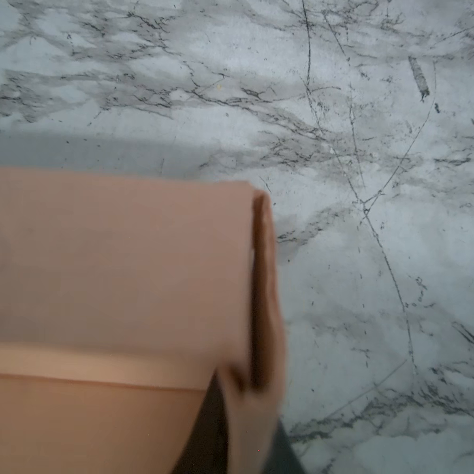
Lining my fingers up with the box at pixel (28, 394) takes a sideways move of 3.7in left.
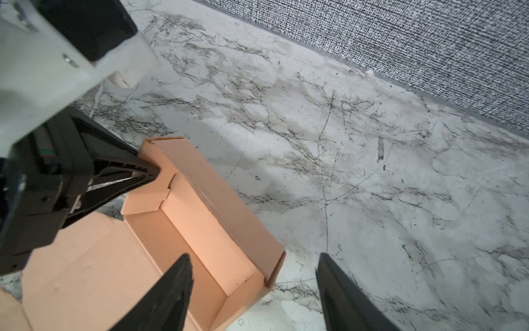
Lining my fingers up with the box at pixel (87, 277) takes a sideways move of 7.4in left.
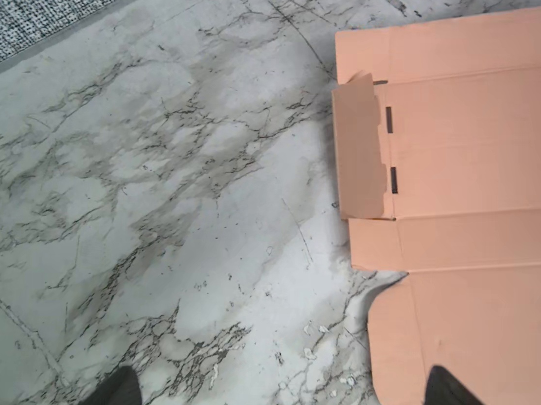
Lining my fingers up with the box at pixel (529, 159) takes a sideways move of 7.7in right.
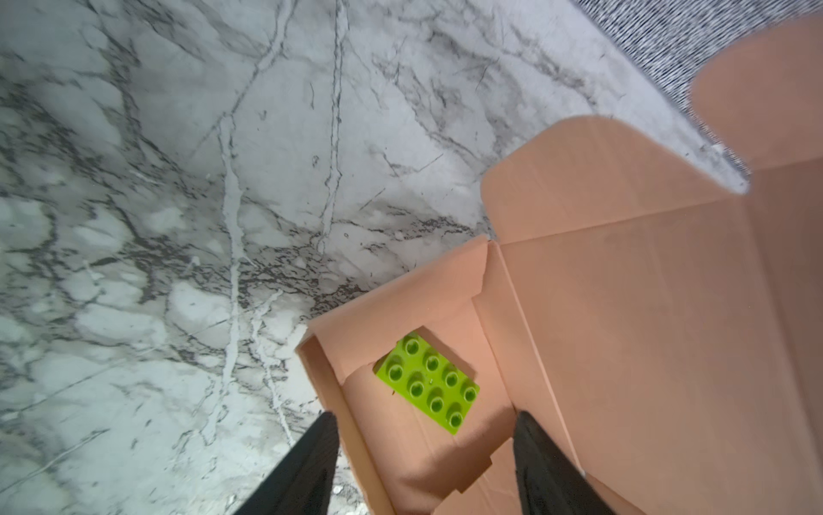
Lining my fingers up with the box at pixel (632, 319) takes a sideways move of 3.0in right.
